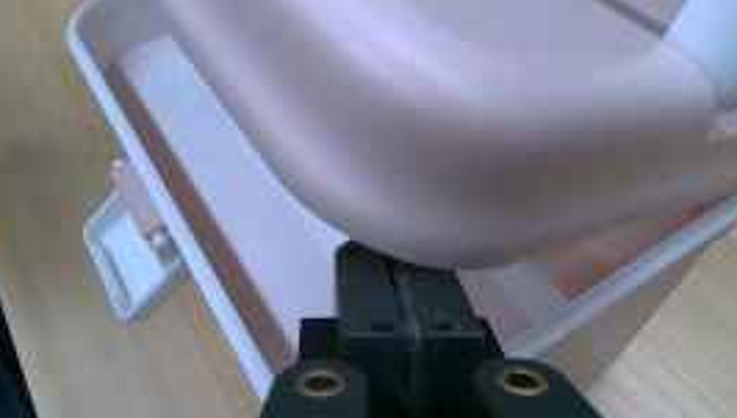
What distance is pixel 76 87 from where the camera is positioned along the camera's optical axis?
0.408 m

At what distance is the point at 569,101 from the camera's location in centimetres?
8.0

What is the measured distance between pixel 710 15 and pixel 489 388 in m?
0.063

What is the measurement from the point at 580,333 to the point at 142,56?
0.680 ft

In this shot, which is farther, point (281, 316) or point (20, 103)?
point (20, 103)

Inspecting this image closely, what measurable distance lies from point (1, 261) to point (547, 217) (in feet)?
1.097

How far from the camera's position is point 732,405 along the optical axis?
26.2 cm

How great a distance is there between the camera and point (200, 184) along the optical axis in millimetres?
216

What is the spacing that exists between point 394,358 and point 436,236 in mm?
19

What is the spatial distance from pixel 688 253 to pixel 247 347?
0.388 ft

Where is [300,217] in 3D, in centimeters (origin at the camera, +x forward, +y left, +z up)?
(20.4, 2.3, -0.3)

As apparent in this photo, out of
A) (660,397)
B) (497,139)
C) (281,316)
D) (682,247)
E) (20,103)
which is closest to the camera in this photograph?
(497,139)

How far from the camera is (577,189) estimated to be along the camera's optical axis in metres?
0.088

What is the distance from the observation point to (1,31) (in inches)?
17.73

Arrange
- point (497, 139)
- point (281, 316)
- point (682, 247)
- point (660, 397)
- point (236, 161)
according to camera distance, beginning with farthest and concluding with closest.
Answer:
1. point (660, 397)
2. point (236, 161)
3. point (281, 316)
4. point (682, 247)
5. point (497, 139)

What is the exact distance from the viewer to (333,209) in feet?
0.297

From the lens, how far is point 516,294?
0.593 ft

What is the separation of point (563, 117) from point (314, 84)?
0.034 metres

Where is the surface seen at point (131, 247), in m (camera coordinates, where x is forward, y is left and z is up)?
(0.205, 0.083, -0.014)

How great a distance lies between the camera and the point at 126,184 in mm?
189

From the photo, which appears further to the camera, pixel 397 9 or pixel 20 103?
pixel 20 103

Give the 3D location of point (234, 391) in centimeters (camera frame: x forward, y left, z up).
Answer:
(27.8, 6.4, -8.7)
